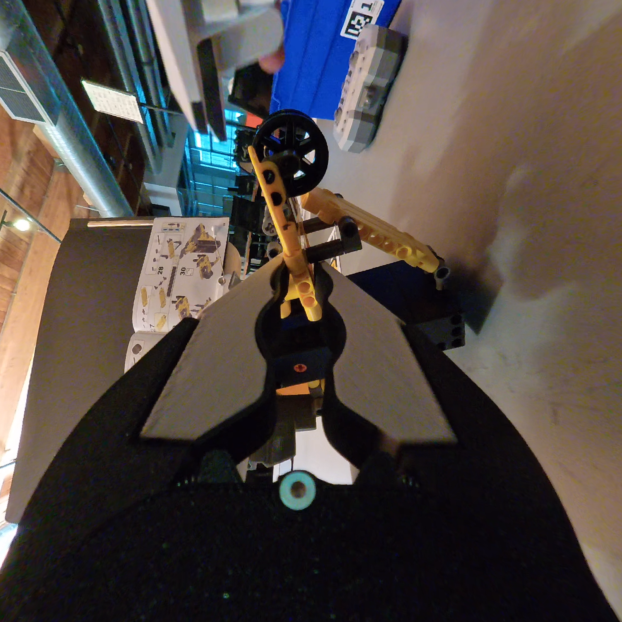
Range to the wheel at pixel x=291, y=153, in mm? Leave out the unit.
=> 113
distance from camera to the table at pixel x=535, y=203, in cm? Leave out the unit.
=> 13.7
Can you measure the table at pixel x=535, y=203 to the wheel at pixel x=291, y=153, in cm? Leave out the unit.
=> 11.0
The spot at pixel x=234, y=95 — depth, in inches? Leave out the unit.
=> 74.7
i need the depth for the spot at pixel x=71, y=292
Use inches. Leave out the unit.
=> 18.8
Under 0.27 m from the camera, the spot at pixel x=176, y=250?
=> no
